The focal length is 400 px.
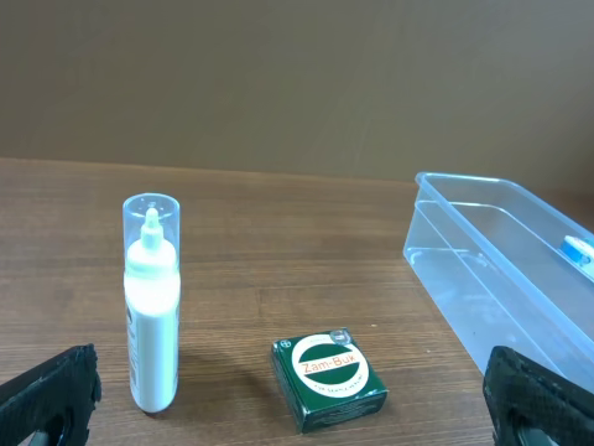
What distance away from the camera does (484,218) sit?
47.7cm

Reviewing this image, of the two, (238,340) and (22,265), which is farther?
(22,265)

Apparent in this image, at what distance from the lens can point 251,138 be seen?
600mm

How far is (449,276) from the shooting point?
38.6cm

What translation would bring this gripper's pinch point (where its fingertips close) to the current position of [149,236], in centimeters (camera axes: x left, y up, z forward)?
(7.4, 2.7, 11.0)

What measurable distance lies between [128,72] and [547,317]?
53.4 centimetres

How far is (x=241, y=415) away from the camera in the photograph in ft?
0.879

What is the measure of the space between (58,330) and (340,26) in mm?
487

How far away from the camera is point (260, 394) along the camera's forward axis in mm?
285

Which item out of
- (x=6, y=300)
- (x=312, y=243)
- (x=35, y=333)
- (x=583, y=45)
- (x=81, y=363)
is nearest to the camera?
(x=81, y=363)

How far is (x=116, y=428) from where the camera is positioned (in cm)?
24.7

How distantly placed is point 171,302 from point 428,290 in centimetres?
29.2

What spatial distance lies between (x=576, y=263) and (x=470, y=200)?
12.5 cm

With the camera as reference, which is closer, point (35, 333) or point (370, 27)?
point (35, 333)

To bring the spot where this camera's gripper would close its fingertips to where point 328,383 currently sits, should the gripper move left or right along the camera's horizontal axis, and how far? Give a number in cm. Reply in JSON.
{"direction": "right", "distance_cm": 2.3}

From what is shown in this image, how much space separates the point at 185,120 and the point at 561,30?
57.8 cm

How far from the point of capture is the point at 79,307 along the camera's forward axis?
32.9cm

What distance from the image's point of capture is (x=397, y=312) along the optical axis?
388 millimetres

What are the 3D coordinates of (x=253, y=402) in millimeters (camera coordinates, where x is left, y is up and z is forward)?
(31, -125, 278)

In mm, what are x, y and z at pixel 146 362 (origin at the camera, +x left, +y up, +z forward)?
(88, -81, 233)

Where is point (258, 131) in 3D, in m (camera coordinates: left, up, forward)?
(0.058, 0.135, 0.596)

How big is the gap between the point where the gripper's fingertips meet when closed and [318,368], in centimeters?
19.9

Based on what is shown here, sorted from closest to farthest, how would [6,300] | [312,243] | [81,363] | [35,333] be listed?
[81,363]
[35,333]
[6,300]
[312,243]

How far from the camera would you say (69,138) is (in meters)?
0.548

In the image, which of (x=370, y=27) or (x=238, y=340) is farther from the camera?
(x=370, y=27)

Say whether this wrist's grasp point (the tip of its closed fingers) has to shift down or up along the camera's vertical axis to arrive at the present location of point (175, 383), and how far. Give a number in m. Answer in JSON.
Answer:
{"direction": "down", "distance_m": 0.072}

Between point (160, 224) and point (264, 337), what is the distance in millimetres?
162
